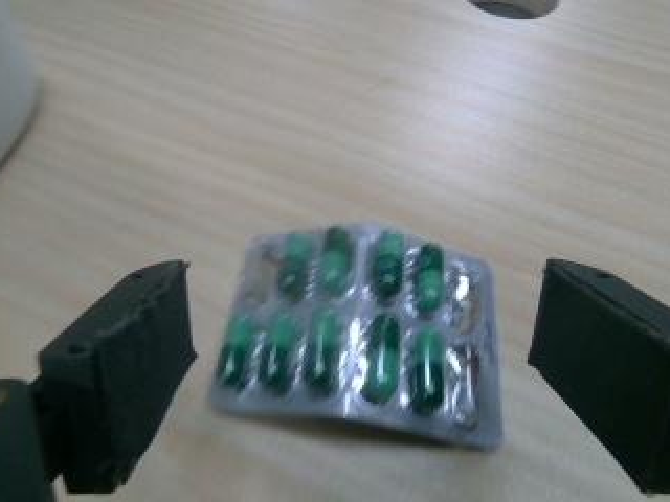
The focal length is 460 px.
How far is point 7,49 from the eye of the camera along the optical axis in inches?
6.35

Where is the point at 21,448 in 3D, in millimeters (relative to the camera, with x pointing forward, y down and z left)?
(48, 22, 34)

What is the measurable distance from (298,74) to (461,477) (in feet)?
0.549

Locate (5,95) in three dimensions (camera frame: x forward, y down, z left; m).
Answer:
(0.160, -0.057, 0.120)

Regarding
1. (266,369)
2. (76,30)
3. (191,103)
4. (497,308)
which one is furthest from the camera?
(76,30)

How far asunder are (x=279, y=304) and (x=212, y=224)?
0.147ft

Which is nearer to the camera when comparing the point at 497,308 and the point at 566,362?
the point at 566,362

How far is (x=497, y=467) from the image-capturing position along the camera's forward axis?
4.70 inches

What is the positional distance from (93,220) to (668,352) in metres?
0.162

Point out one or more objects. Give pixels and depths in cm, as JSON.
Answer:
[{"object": "blister pack", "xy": [359, 331], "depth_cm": 12.0}]

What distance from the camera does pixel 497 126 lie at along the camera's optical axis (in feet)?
0.614

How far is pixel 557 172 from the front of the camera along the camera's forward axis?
0.573ft

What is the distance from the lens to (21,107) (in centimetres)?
16.9

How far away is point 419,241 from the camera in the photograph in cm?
14.0

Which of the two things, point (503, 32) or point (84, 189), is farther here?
point (503, 32)

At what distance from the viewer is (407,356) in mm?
118

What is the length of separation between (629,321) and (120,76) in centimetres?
20.8

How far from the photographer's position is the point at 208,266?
5.81 inches
